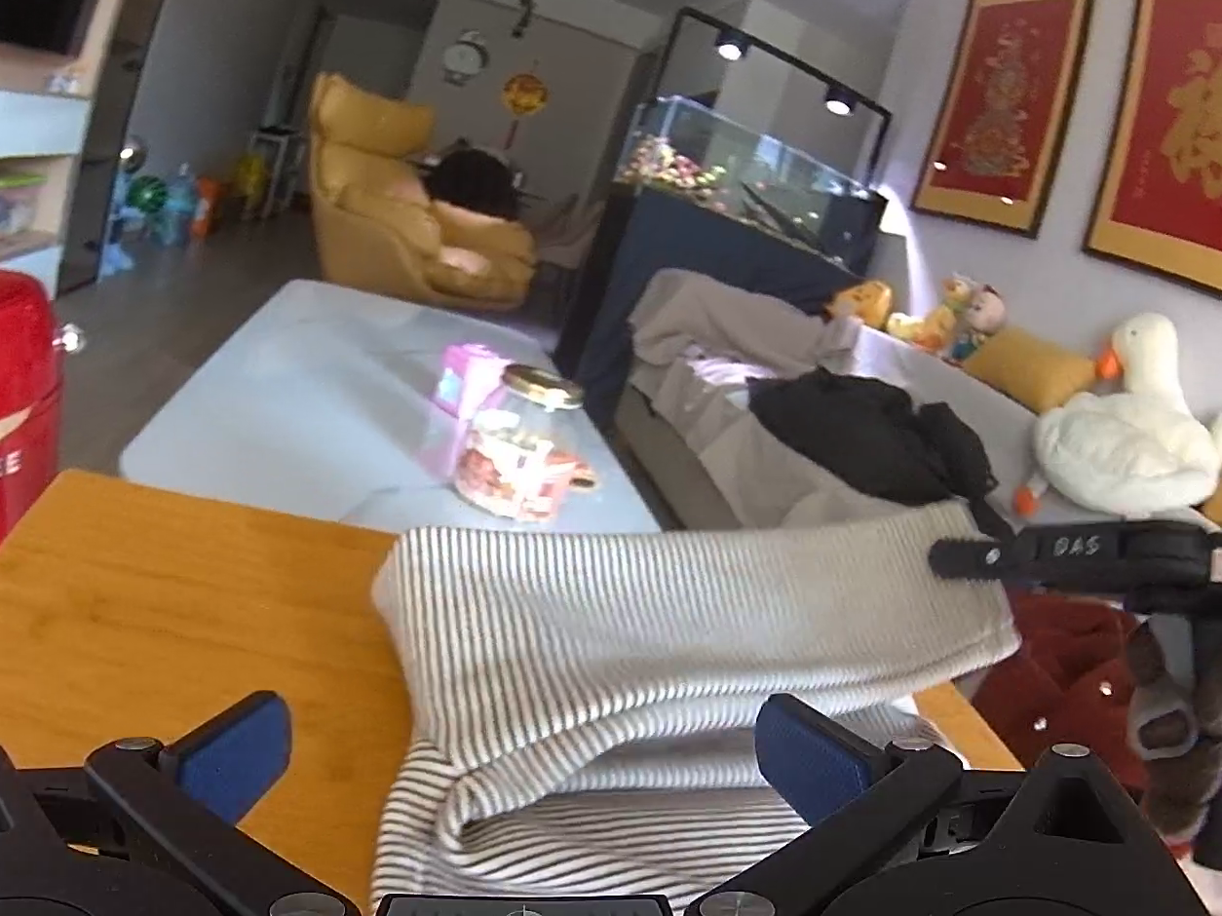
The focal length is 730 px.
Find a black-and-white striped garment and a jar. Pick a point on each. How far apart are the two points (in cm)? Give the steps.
Black-and-white striped garment: pixel (591, 681), depth ≈ 24.1 cm
Jar: pixel (515, 466), depth ≈ 72.5 cm
Difference in the image plane ≈ 11.6 cm
Depth difference = 72.5 - 24.1 = 48.4 cm
Total distance = sqrt(difference in the image plane^2 + depth difference^2) = sqrt(11.6^2 + 48.4^2) = 49.8 cm
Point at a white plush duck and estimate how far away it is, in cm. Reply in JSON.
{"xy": [1132, 453], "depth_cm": 110.7}
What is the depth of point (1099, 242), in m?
1.42
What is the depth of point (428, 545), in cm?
28.6
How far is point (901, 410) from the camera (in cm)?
138.9
